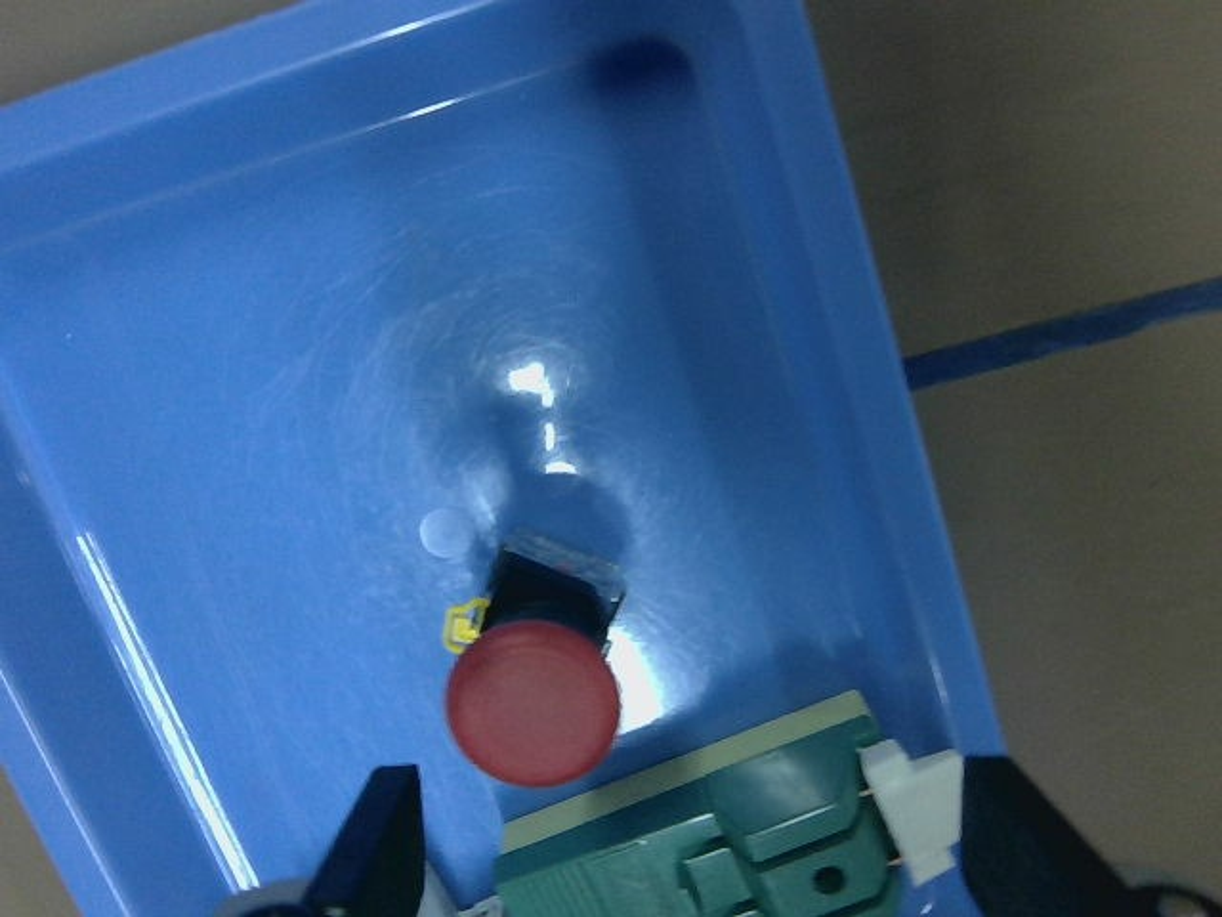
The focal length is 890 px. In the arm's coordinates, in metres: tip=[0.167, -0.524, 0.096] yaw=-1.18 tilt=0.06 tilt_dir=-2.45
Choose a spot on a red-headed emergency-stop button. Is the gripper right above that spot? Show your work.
Red-headed emergency-stop button: pixel (531, 698)
Going straight down, the gripper lands at: (654, 596)
Offset right in the image ≈ -0.030 m
Offset up in the image ≈ 0.001 m
Image right, in the arm's axes = (cos(yaw), sin(yaw)) = (cos(-1.18), sin(-1.18)) = (0.381, -0.925)
Image up, in the arm's axes = (-sin(yaw), cos(yaw)) = (0.925, 0.381)
Move = offset right × image right + offset up × image up = -0.030 × (0.381, -0.925) + 0.001 × (0.925, 0.381) = (-0.011, 0.028) m
Goal = tip + move = (0.167, -0.524) + (-0.011, 0.028) = (0.156, -0.496) m
Length of the move = √((-0.011)² + 0.028²) = 0.030 m
Lined up (within 0.02 m)? 0.030 ≥ 0.02, so no
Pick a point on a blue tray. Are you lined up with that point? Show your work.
Blue tray: pixel (231, 381)
Going straight down, the gripper lands at: (654, 596)
Offset right in the image ≈ -0.118 m
Offset up in the image ≈ 0.066 m
Image right, in the arm's axes = (cos(yaw), sin(yaw)) = (cos(-1.18), sin(-1.18)) = (0.381, -0.925)
Image up, in the arm's axes = (-sin(yaw), cos(yaw)) = (0.925, 0.381)
Move = offset right × image right + offset up × image up = -0.118 × (0.381, -0.925) + 0.066 × (0.925, 0.381) = (0.016, 0.134) m
Goal = tip + move = (0.167, -0.524) + (0.016, 0.134) = (0.183, -0.390) m
Length of the move = √(0.016² + 0.134²) = 0.135 m
Lined up (within 0.02 m)? 0.135 ≥ 0.02, so no
